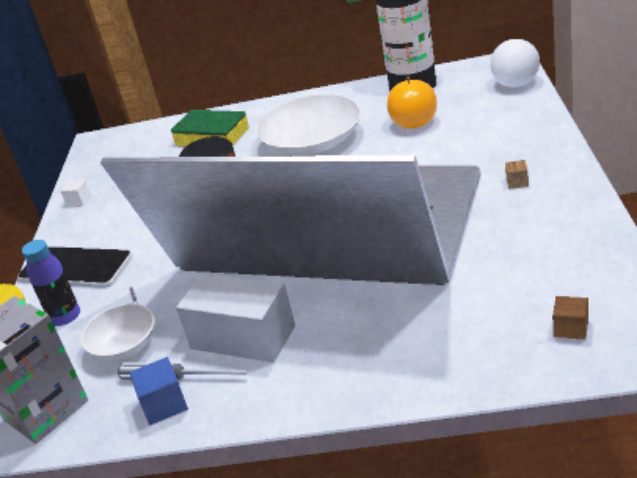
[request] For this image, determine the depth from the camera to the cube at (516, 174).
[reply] about 112.4 centimeters
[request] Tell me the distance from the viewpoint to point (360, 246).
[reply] about 97.5 centimeters
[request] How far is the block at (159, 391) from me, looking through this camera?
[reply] about 88.4 centimeters
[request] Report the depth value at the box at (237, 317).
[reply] about 92.5 centimeters
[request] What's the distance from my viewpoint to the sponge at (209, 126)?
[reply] about 137.5 centimeters
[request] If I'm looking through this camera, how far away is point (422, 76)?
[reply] about 137.5 centimeters
